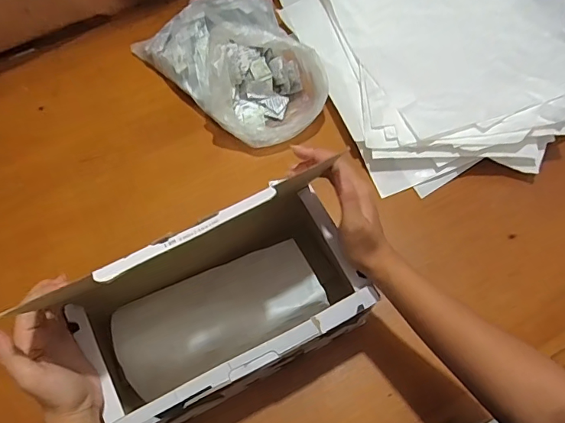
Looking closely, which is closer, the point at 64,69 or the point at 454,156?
the point at 454,156

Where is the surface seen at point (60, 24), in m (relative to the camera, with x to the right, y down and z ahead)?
(-0.331, -0.274, 0.700)

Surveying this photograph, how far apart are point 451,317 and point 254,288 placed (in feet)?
0.76

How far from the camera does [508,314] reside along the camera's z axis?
505 mm

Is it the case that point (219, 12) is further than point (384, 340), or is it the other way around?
point (219, 12)

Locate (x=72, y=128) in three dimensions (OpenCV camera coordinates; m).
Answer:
(-0.298, -0.113, 0.647)

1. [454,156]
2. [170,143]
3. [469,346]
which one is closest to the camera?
[469,346]

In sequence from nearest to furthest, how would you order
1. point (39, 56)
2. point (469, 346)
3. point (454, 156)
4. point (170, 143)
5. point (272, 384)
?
point (469, 346), point (272, 384), point (454, 156), point (170, 143), point (39, 56)

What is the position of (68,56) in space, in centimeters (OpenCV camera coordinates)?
(-32.5, -23.0, 70.6)

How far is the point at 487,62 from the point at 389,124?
18.6 cm

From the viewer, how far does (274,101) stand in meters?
0.65

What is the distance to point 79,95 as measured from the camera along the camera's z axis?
2.200 ft

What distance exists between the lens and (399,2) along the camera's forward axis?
69.5cm

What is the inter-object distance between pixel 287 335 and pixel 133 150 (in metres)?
0.38

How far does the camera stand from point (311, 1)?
0.73m

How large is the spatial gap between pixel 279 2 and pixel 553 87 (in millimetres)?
418

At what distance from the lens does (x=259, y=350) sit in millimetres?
398

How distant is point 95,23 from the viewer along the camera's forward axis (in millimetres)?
744

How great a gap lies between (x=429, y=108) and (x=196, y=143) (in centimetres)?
31.8

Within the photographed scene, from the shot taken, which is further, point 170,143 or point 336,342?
point 170,143

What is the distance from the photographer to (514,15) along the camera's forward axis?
0.68 m

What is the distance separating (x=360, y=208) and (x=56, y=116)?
49.2cm

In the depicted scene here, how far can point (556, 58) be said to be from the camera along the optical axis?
2.082ft
